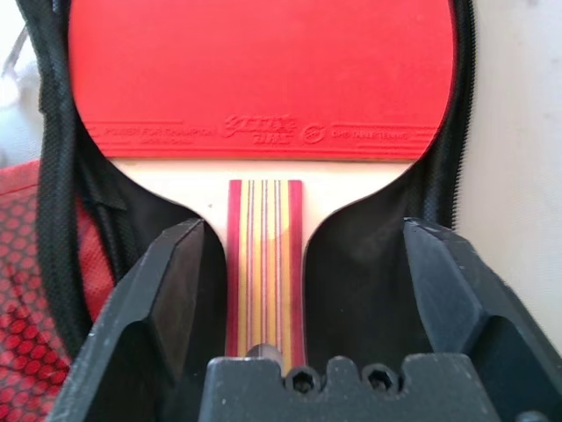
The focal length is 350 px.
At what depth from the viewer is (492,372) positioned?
3.20 inches

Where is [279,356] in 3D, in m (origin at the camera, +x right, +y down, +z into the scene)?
(0.001, 0.047, 0.112)

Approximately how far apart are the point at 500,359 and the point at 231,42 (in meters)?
0.130

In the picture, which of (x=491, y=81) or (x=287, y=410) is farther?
(x=491, y=81)

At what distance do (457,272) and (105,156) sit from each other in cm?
12.0

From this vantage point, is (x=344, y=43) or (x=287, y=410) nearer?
(x=287, y=410)

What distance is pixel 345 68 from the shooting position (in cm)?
12.9

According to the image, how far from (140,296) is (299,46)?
10.4cm

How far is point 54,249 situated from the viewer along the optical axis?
121 millimetres

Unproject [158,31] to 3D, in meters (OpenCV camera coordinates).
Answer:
(-0.044, -0.067, 0.129)

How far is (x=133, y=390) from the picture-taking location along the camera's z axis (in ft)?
0.241

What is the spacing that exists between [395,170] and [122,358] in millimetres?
102

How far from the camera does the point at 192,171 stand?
0.125 m

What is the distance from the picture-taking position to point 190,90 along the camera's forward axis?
0.128 meters

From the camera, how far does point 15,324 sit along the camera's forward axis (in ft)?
0.396

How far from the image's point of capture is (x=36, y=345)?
12.0 centimetres

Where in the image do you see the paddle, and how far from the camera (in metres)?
(263, 80), 0.128 metres

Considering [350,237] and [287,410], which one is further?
[350,237]
